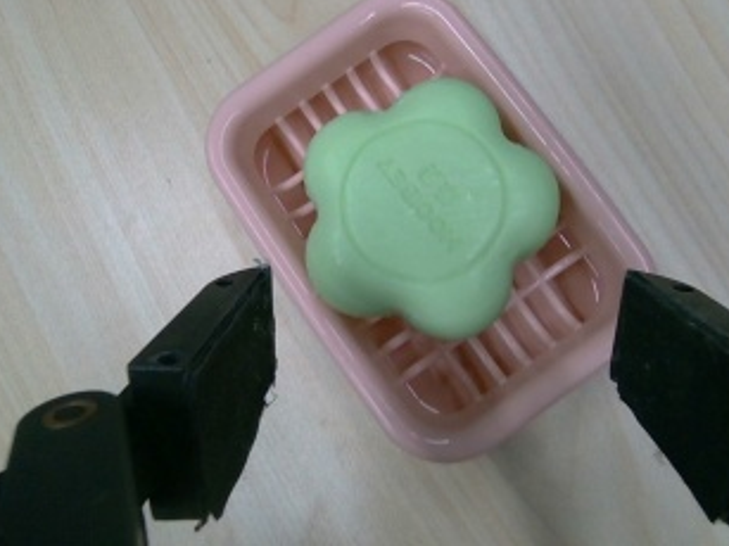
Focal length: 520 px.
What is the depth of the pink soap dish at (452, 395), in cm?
14.3
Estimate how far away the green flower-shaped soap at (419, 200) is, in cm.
12.7
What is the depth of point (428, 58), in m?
0.153
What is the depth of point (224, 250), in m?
0.178
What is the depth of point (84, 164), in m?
0.184
